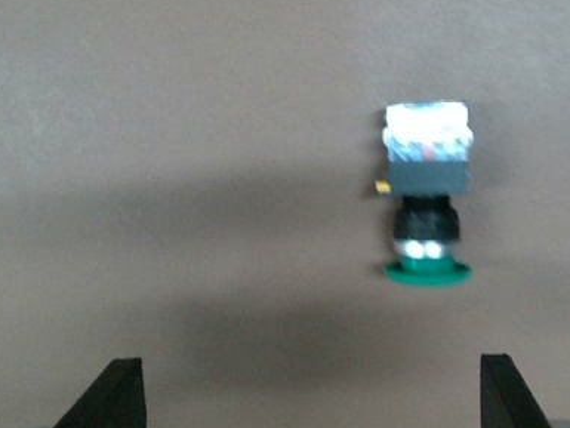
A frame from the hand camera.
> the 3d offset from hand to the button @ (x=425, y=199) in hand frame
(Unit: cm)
right: 4, up: 3, forward: 8
